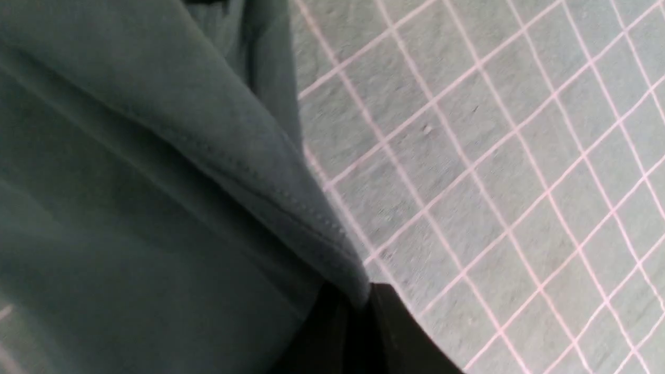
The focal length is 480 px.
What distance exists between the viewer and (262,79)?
0.240 meters

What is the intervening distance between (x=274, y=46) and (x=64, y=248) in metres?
0.132

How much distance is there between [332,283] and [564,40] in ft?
0.925

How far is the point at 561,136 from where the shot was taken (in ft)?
1.047

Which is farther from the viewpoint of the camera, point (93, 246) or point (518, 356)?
point (518, 356)

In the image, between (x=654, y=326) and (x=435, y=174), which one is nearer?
(x=435, y=174)

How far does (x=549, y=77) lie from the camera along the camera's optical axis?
314 mm

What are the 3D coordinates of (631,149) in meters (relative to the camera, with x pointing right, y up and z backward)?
(0.216, 0.027, -0.344)

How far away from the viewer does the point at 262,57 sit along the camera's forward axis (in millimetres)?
240

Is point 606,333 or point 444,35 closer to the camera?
point 444,35

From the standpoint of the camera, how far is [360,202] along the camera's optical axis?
26.5 centimetres

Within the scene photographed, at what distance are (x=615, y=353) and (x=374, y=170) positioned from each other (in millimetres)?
236

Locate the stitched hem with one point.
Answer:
[247,171]

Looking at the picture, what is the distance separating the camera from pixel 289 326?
200 millimetres

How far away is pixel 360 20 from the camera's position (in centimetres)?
26.1

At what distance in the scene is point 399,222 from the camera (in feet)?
0.901

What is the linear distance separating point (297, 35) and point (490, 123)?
132 millimetres

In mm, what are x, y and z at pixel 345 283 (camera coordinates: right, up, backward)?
(3, -24, -116)
